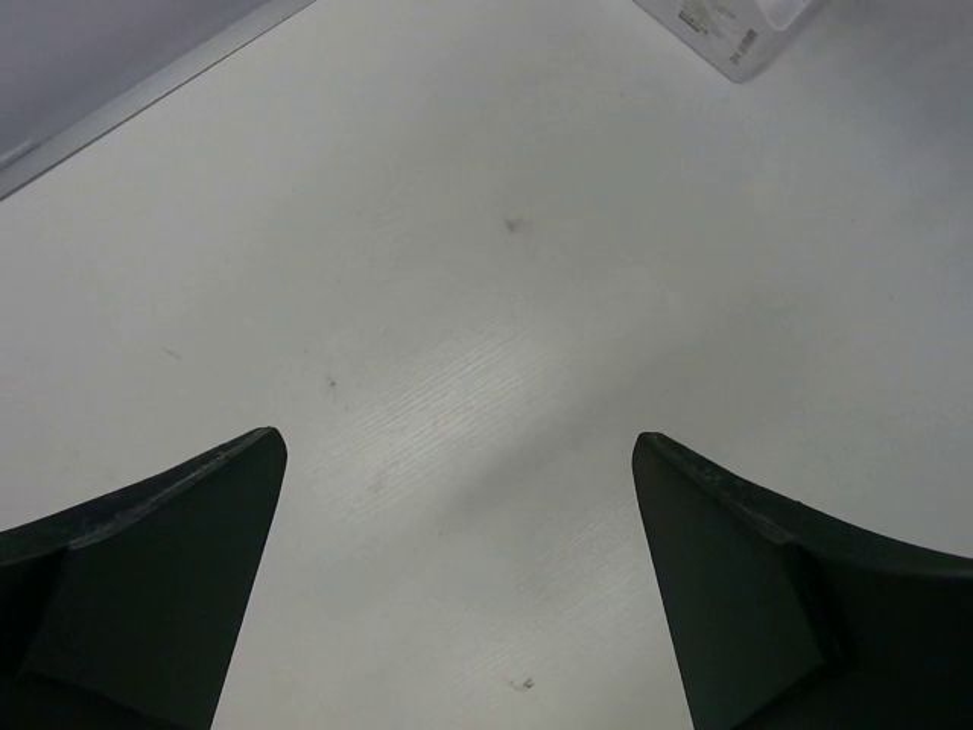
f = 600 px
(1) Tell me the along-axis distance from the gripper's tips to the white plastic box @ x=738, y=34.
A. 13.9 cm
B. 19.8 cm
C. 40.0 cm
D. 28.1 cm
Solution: C
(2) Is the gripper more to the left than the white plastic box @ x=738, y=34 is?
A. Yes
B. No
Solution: A
